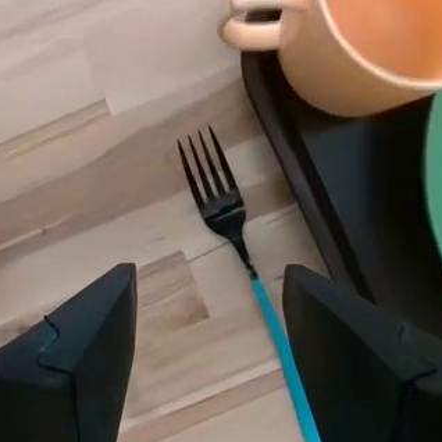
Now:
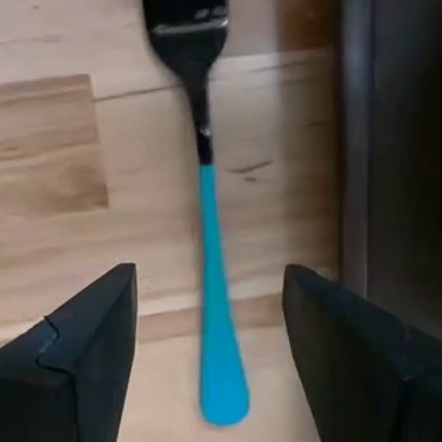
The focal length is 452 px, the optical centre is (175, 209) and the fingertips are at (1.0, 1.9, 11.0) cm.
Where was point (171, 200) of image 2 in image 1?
[243, 304]
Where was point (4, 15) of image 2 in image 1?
[138, 234]
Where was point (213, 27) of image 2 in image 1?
[237, 210]
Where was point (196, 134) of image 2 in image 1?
[245, 265]
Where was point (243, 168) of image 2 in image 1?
[279, 277]
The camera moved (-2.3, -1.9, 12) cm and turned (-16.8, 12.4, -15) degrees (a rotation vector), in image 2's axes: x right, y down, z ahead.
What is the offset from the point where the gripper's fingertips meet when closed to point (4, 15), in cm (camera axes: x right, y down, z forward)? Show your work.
Match in image 1: (138, 234)
Lens distortion: small
Corrected for the turn = (138, 234) rotated by (16.8, -12.4, 15) degrees = (46, 73)
Disparity in y = 73 − 15 = 58 px
Pixels from centre = 73 − 209 = -136 px
Depth = (focal length × move down − pixels from centre × move ahead) / disparity = (452 × (-1.9) − (-136) × 12) / 58 = (-858.8 − (-1632)) / 58 = 773.2 / 58 = 13.3 cm
Right of the camera = (x − centre x) × depth / focal length = (4 − 175) × 13.3 / 452 = -5.0 cm
Down from the camera = (y − centre y) × depth / focal length = (15 − 209) × 13.3 / 452 = -5.7 cm
Offset = (right, down, depth) − fingertips = (-5.0, -5.7, 13.3) − (1.0, 1.9, 11.0) = (-6.0, -7.6, 2.3) cm
If I closed now, would that point be between the fingertips? no
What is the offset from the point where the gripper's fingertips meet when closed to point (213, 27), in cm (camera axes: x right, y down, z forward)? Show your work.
Match in image 1: (237, 210)
Lens distortion: small
Corrected for the turn = (237, 210) rotated by (16.8, -12.4, 15) degrees = (155, 79)
Disparity in x = 155 − 213 = -58 px
Pixels from centre = 155 − 175 = -20 px
Depth = (focal length × move right − pixels from centre × move ahead) / disparity = (452 × (-2.3) − (-20) × 12) / (-58) = (-1039.6 − (-240)) / (-58) = -799.6 / (-58) = 13.8 cm
Right of the camera = (x − centre x) × depth / focal length = (213 − 175) × 13.8 / 452 = 1.2 cm
Down from the camera = (y − centre y) × depth / focal length = (27 − 209) × 13.8 / 452 = -5.6 cm
Offset = (right, down, depth) − fingertips = (1.2, -5.6, 13.8) − (1.0, 1.9, 11.0) = (0.2, -7.5, 2.8) cm
If I closed now, would that point be between the fingertips? no
